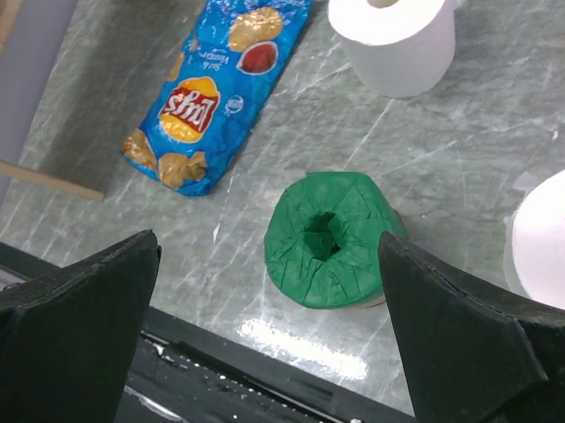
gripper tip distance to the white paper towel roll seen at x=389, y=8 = 287 millimetres
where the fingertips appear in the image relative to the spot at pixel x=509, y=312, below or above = Above
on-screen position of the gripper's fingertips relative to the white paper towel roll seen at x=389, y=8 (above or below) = Below
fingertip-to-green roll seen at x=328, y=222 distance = 178 millimetres
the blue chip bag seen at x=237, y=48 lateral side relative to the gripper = Left
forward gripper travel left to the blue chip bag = 407 millimetres
